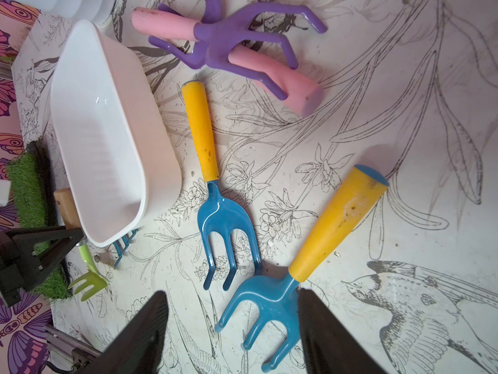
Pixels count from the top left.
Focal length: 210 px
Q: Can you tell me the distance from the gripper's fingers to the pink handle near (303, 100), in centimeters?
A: Around 13.7 centimeters, I'd say.
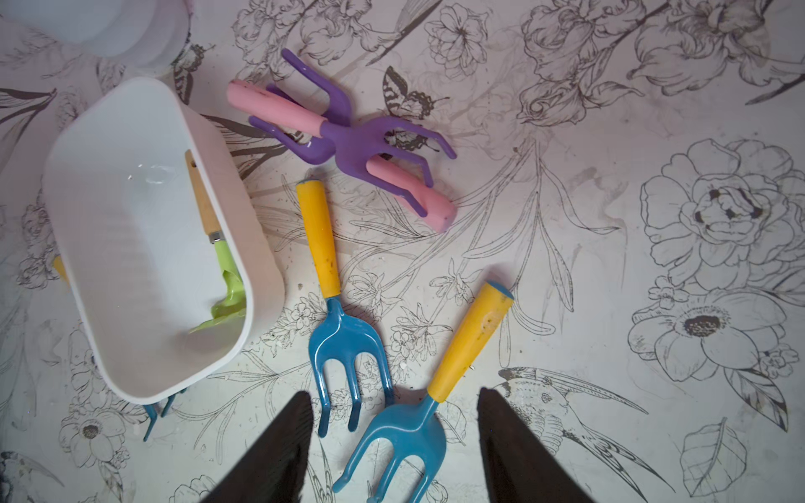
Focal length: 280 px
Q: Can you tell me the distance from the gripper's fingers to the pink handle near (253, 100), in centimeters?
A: Around 26.9 centimeters, I'd say.
